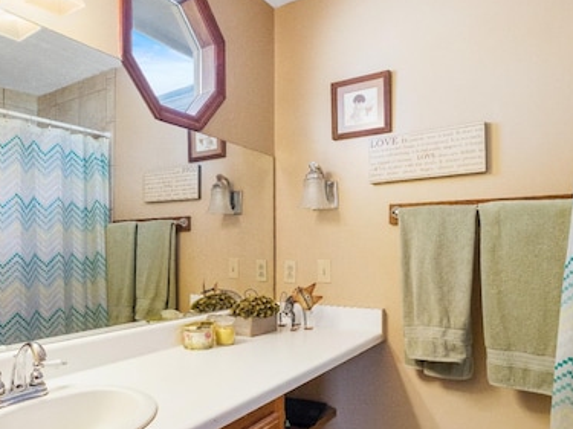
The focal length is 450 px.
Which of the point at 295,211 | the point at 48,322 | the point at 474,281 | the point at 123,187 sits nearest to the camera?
the point at 48,322

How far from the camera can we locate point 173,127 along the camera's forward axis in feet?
5.64

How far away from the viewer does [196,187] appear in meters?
1.82

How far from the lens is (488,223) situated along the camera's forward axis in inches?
68.1

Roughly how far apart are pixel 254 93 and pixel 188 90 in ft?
1.32

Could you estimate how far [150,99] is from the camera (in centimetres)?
159

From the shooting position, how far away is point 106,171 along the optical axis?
1.43 meters

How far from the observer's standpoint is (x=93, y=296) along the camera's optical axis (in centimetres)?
136

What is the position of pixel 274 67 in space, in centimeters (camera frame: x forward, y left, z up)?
(228, 8, 72)

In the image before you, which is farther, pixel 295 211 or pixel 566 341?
pixel 295 211

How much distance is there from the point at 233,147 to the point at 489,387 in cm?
138

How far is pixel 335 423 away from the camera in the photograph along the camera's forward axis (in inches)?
80.9

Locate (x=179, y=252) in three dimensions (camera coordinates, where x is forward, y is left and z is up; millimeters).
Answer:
(1735, 428, -152)

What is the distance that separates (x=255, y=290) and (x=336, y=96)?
95 centimetres

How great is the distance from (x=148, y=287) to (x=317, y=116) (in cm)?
112

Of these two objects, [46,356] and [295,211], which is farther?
[295,211]

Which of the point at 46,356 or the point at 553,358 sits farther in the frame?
the point at 553,358

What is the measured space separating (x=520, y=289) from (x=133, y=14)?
5.36ft

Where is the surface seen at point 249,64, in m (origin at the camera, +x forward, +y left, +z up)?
(2.12, 0.18, 0.69)

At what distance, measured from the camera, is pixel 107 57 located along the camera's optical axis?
1.43 m

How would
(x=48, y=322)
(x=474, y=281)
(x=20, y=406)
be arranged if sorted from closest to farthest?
(x=20, y=406)
(x=48, y=322)
(x=474, y=281)

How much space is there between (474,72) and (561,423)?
1.23 metres

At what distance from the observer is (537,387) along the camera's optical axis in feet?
5.31
